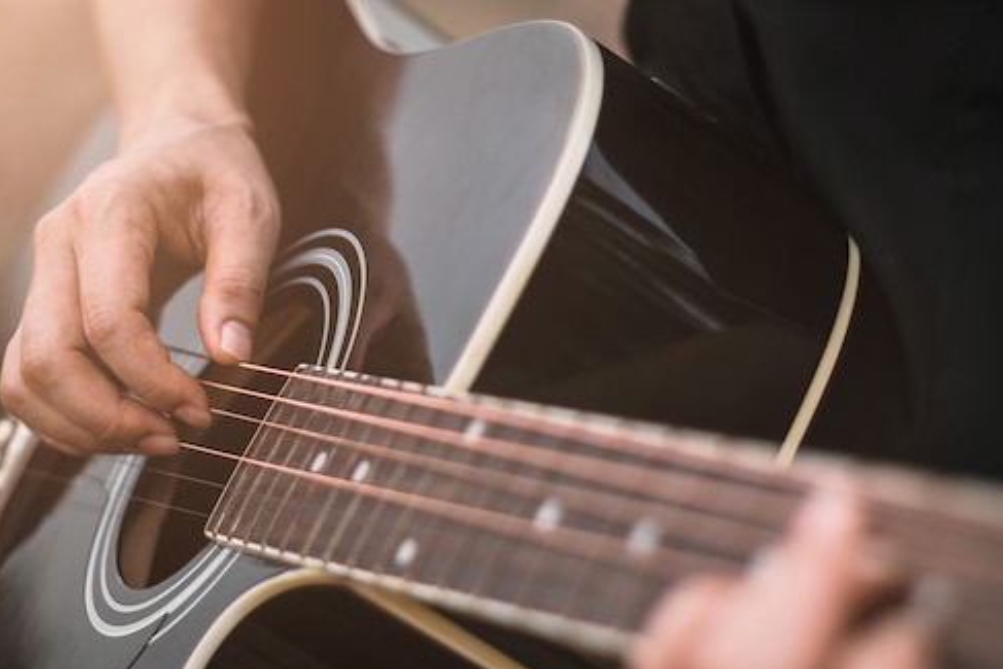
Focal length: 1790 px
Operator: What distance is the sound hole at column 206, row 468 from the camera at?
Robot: Around 506 millimetres
